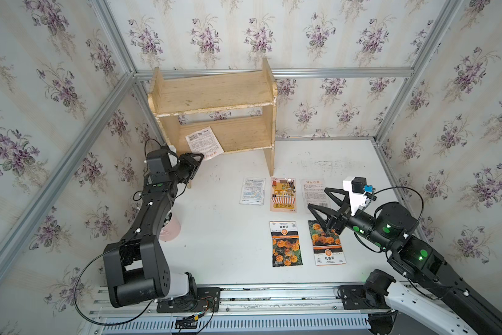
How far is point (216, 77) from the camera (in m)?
0.834
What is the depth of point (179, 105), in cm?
73.1
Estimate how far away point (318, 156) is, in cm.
115.4
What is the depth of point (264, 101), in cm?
75.0
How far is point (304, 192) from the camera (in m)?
1.019
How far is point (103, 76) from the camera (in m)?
0.807
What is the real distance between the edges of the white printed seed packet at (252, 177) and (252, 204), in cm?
13.5
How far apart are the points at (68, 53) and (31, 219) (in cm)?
47.7
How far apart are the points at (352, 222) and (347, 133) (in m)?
0.811
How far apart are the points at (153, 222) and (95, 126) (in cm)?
44.8
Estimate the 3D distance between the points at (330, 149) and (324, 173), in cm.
18.5
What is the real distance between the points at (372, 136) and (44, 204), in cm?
138.7
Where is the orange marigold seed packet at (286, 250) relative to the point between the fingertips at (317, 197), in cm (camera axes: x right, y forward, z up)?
-6.6, 21.6, -23.7
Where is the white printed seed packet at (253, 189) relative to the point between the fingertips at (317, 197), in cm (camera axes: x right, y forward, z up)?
-19.8, 39.1, -2.8
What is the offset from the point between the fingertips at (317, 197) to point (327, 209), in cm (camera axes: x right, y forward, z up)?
0.6, -7.7, -1.8
